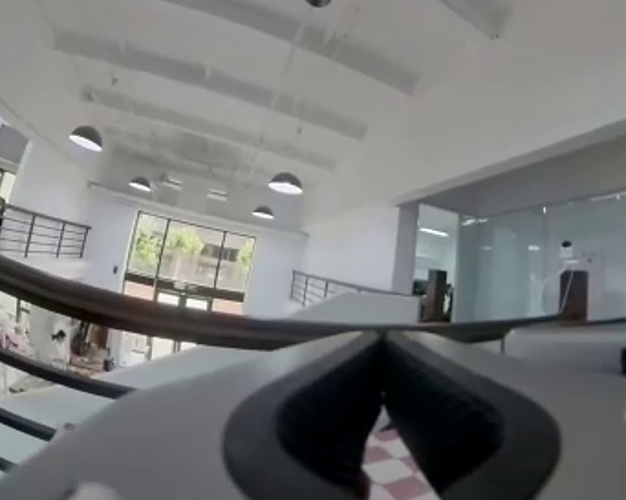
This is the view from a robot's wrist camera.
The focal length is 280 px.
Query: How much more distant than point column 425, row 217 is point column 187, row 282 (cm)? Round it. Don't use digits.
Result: One hundred sixty-eight centimetres.
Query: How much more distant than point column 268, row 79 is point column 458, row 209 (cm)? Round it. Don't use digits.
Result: Fifty-four centimetres.
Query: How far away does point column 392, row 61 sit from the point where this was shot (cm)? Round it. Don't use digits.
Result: Two hundred eighty-two centimetres.
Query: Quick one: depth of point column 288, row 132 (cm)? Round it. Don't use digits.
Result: Four hundred fifty-eight centimetres.
